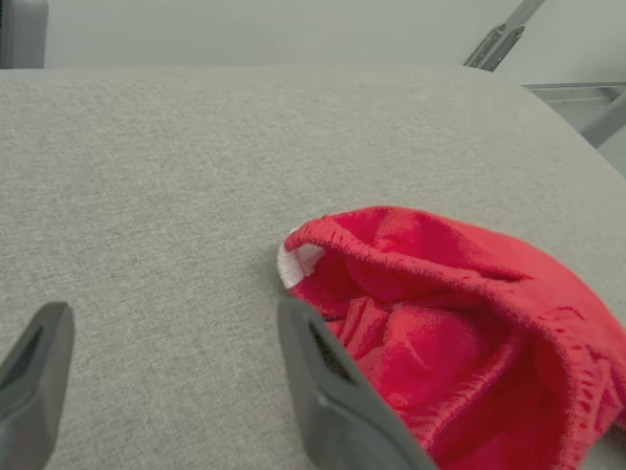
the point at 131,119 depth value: 11 inches.
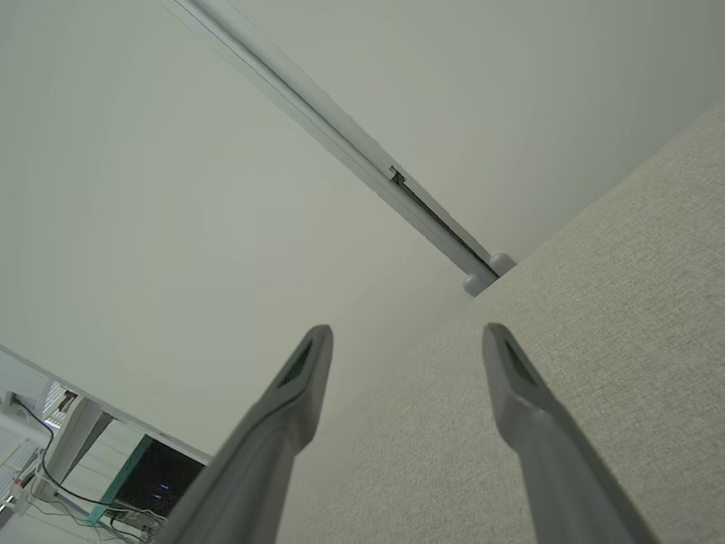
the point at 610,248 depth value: 11 inches.
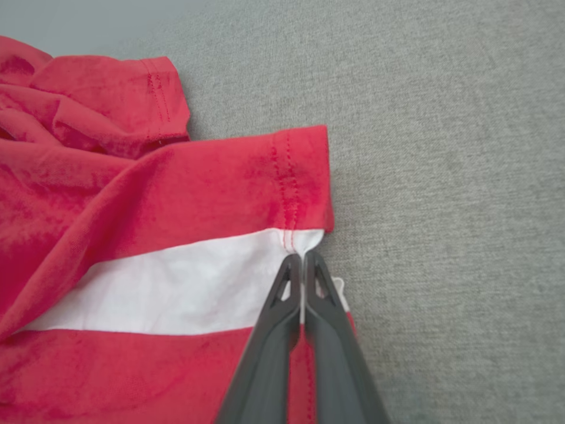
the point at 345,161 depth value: 5 inches.
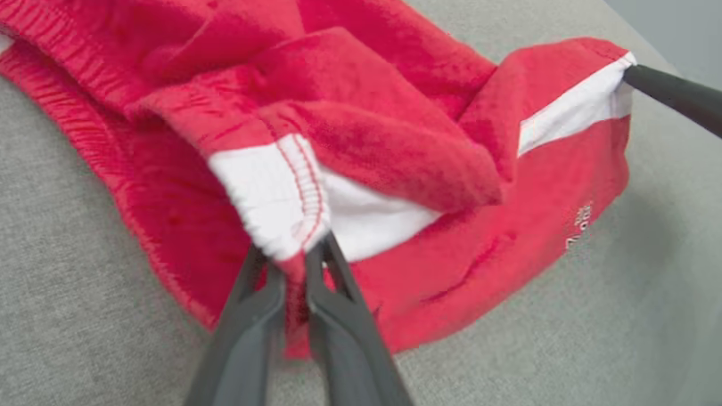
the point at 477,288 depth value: 7 inches.
